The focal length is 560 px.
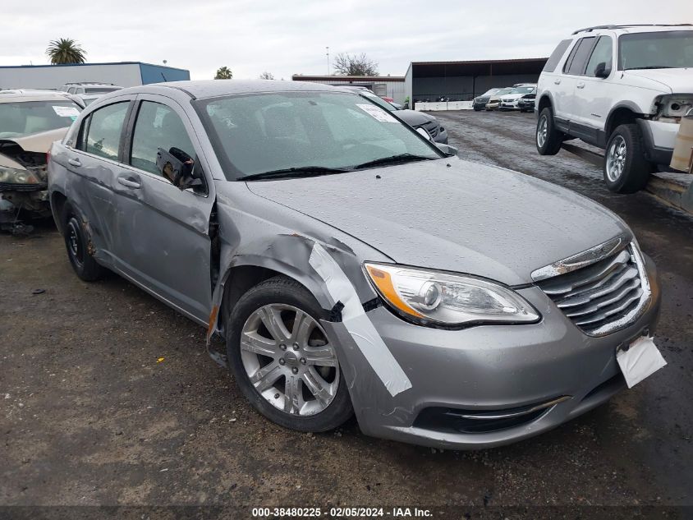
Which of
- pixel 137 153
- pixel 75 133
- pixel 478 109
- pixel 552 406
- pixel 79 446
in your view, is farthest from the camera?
pixel 478 109

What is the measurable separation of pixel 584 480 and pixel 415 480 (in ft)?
2.27

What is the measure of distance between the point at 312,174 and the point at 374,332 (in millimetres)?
1160

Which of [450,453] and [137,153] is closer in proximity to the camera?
[450,453]

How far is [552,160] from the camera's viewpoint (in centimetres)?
1019

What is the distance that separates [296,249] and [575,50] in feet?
24.9

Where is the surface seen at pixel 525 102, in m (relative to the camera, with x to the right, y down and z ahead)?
(7.65, -6.72, 23.74)

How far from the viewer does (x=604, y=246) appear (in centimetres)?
243

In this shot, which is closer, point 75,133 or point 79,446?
point 79,446

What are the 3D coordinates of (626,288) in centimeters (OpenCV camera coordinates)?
(123, 13, 245)

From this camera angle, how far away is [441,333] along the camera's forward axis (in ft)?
6.75

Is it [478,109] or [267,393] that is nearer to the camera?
[267,393]

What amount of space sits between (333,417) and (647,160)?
17.5 ft

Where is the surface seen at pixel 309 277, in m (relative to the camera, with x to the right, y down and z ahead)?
(-0.15, 0.07, 2.33)

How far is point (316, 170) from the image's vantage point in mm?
3031

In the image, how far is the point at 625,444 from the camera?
250 cm

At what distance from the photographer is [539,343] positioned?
206 cm

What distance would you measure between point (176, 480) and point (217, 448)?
25 cm

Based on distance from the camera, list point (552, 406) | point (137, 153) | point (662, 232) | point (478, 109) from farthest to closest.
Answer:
point (478, 109) > point (662, 232) > point (137, 153) > point (552, 406)

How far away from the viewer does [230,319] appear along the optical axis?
2.70 m

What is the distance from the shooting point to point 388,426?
2.22m

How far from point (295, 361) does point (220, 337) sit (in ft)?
1.89

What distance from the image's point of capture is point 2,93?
27.0 feet
